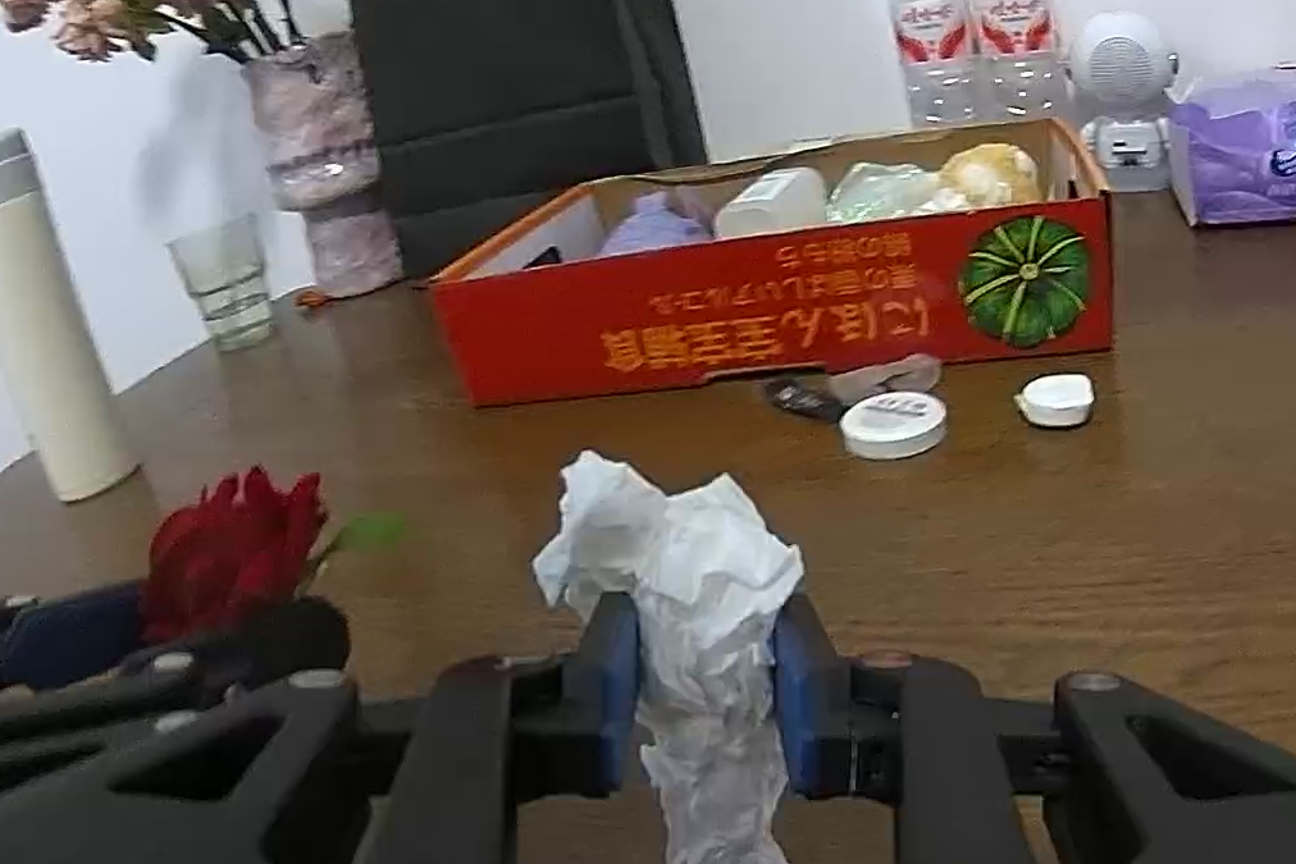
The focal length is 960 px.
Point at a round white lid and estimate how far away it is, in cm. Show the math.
Location: (890, 425)
Endpoints: (842, 425), (947, 425)
Size in pixels = 947 − 842 = 105 px
Physical size ≈ 4.0 cm
Depth = focal length × physical size / size in pixels = 960 × 4.0 / 105 = 36.6 cm
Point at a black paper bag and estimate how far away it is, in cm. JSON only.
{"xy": [512, 9], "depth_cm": 67.1}
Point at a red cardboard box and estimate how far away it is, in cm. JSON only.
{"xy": [542, 320], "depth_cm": 44.5}
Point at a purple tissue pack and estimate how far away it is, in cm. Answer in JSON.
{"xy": [1267, 147], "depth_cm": 48.5}
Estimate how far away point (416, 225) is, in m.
0.772
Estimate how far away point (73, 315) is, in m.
0.483
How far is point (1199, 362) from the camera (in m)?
0.362
